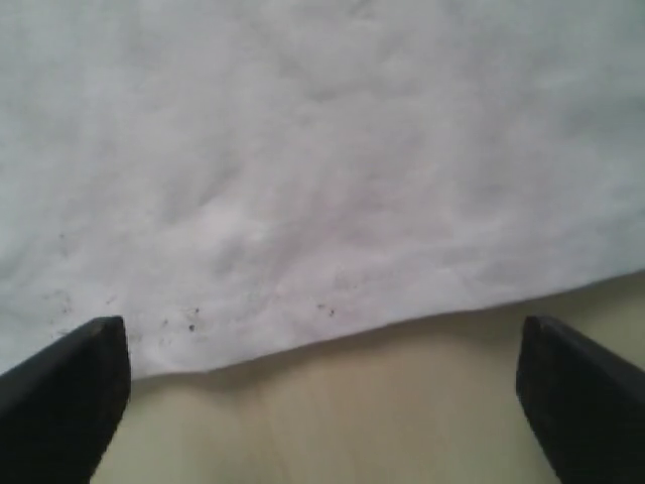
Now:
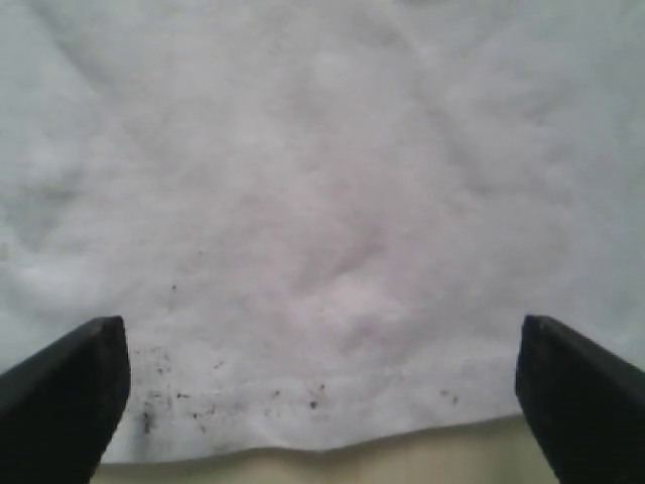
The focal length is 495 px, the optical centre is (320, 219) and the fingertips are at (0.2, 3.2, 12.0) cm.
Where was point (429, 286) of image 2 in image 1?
[290, 201]
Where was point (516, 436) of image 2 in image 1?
[403, 345]
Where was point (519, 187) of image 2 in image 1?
[359, 85]
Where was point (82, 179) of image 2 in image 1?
out of view
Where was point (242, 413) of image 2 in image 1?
[138, 344]
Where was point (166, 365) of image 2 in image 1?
[68, 306]
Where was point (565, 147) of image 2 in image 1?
[400, 35]
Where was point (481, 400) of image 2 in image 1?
[357, 311]
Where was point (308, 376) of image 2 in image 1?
[187, 302]
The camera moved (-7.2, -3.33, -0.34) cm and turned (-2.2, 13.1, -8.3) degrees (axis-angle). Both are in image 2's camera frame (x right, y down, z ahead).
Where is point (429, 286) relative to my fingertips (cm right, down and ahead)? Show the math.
Same point in image 1: (290, 201)
Lens distortion: small
With the camera's turn undone = (290, 201) rotated by (2.2, -13.1, 8.3) degrees = (177, 168)
Parallax in x = 177 − 429 = -252 px
Pixels from centre = 177 − 320 = -143 px
Depth = (focal length × move right − pixels from centre × move ahead) / parallax = (495 × (-7.2) − (-143) × (-0.34)) / (-252) = (-3564 − 48.62) / (-252) = -3612.62 / (-252) = 14.3 cm
Right of the camera = (x − centre x) × depth / focal length = (429 − 320) × 14.3 / 495 = 3.1 cm
Down from the camera = (y − centre y) × depth / focal length = (286 − 219) × 14.3 / 495 = 1.9 cm
Offset = (right, down, depth) − fingertips = (3.1, 1.9, 14.3) − (0.2, 3.2, 12.0) = (2.9, -1.3, 2.3) cm
If I closed now, would that point be between the fingertips? no
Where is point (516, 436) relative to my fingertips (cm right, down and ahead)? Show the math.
Same point in image 1: (403, 345)
Lens distortion: small
With the camera's turn undone = (403, 345) rotated by (2.2, -13.1, 8.3) degrees = (272, 326)
Parallax in x = 272 − 516 = -244 px
Pixels from centre = 272 − 320 = -48 px
Depth = (focal length × move right − pixels from centre × move ahead) / parallax = (495 × (-7.2) − (-48) × (-0.34)) / (-244) = (-3564 − 16.32) / (-244) = -3580.32 / (-244) = 14.7 cm
Right of the camera ≈ 5.7 cm
Down from the camera ≈ 6.3 cm
Offset = (right, down, depth) − fingertips = (5.7, 6.3, 14.7) − (0.2, 3.2, 12.0) = (5.5, 3.1, 2.7) cm
If I closed now, would that point be between the fingertips? no
